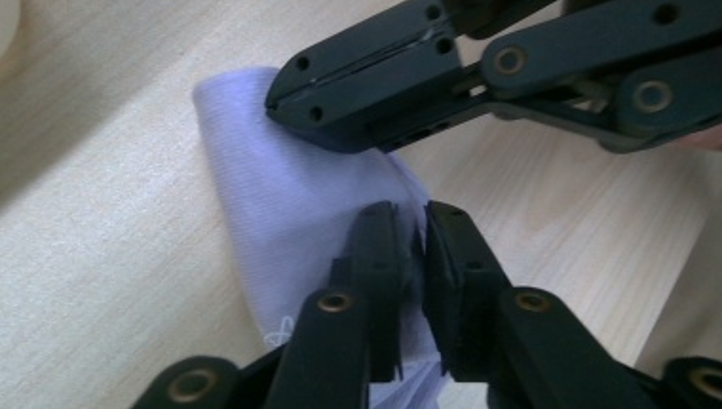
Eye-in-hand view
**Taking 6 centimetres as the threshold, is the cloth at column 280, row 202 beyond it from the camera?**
yes

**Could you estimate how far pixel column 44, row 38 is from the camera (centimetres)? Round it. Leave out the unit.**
10

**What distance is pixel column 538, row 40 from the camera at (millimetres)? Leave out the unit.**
66

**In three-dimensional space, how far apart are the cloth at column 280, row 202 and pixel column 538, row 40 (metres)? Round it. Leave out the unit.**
0.06

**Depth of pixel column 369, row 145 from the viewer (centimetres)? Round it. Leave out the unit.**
9

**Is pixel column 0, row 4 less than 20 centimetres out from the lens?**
yes

